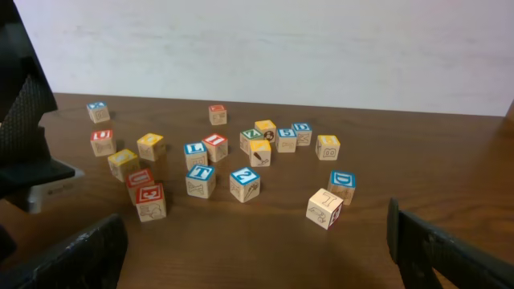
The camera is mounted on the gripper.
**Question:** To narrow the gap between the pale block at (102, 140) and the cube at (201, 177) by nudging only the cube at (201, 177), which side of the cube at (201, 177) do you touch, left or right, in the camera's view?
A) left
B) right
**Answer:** B) right

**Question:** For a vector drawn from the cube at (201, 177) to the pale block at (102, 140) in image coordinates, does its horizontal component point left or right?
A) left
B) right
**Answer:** A) left

